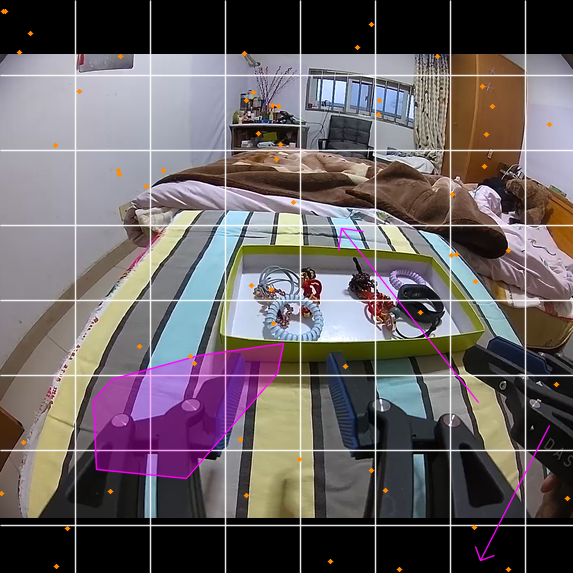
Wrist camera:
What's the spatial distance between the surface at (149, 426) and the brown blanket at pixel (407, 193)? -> 0.839 m
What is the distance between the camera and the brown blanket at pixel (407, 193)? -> 0.685 m
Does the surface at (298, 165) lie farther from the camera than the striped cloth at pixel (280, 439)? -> Yes
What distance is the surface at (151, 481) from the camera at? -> 0.110 m
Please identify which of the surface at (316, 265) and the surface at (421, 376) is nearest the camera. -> The surface at (421, 376)
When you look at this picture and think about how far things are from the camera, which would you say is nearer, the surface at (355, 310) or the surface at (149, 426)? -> The surface at (149, 426)
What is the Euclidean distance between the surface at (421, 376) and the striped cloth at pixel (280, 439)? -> 0.145 m
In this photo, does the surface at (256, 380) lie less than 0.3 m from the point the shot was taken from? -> Yes
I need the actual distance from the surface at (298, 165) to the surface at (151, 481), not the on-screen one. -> 1.139 m
